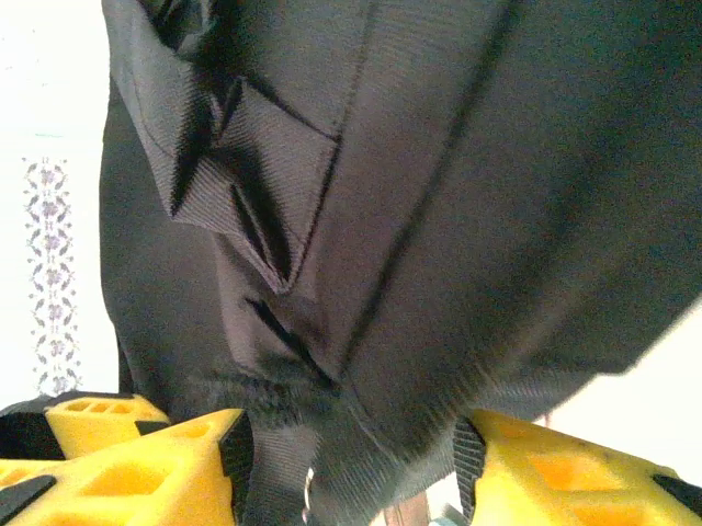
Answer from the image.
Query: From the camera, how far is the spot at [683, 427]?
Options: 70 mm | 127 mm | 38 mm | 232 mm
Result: 127 mm
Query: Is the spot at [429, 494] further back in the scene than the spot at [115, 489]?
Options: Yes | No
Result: Yes
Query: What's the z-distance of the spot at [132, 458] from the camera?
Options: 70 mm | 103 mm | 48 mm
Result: 70 mm
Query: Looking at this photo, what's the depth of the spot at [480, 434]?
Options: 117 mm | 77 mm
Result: 77 mm
